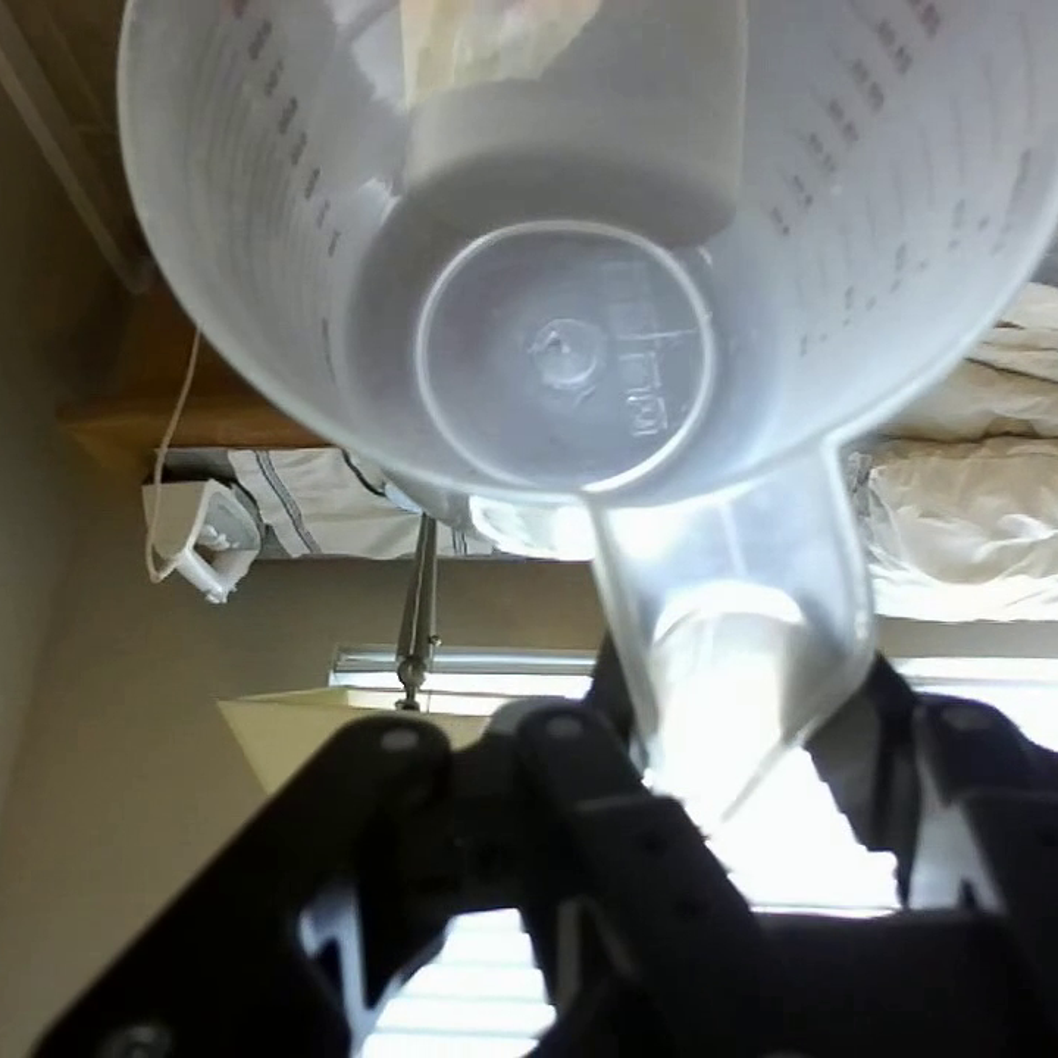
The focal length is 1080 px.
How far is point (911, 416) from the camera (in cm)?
124.0
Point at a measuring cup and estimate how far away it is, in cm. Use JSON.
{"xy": [587, 240], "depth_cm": 22.8}
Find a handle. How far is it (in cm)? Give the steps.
Pixel: (731, 567)
Endpoints: (712, 494), (779, 756)
Apparent size = √((779 - 712)² + (756 - 494)²) = 270 px
Real size ≈ 3.7 cm
Depth = focal length × real size / apparent size = 1080 × 3.7 / 270 = 14.8 cm
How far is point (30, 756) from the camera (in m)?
1.68
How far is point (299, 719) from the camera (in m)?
1.18
